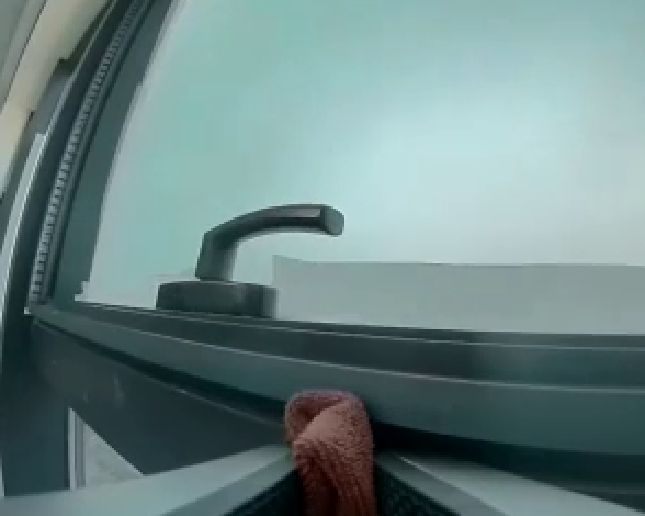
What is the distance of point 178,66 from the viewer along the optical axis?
471mm

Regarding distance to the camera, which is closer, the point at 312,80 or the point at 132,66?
the point at 312,80

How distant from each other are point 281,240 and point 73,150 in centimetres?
47.2

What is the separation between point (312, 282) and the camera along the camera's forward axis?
21.6cm

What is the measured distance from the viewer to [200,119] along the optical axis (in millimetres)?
369

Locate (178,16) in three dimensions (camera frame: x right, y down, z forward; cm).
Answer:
(-29.0, -48.4, 56.9)

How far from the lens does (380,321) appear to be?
0.183 m

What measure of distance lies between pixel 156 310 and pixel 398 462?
0.210 meters

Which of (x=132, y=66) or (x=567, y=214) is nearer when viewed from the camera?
(x=567, y=214)

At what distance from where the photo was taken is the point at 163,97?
47.0cm

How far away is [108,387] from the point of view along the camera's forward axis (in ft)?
0.702

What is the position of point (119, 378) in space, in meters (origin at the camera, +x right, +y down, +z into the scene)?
(-0.142, 0.081, 0.203)

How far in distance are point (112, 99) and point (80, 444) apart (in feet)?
1.958

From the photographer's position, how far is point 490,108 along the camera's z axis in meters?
0.176

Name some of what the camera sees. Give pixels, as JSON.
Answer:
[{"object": "black window handle", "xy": [220, 258]}]

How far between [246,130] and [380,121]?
14.3cm

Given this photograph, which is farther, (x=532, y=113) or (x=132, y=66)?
(x=132, y=66)

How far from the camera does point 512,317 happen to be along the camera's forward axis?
14.4cm
